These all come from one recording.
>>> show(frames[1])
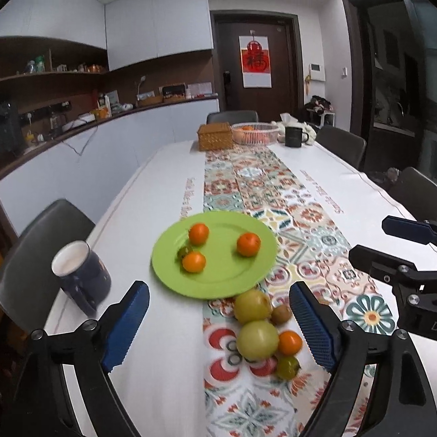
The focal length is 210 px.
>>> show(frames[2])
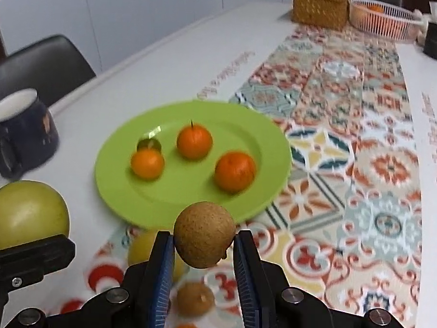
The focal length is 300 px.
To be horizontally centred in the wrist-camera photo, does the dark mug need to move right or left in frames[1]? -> right
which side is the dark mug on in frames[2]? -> left
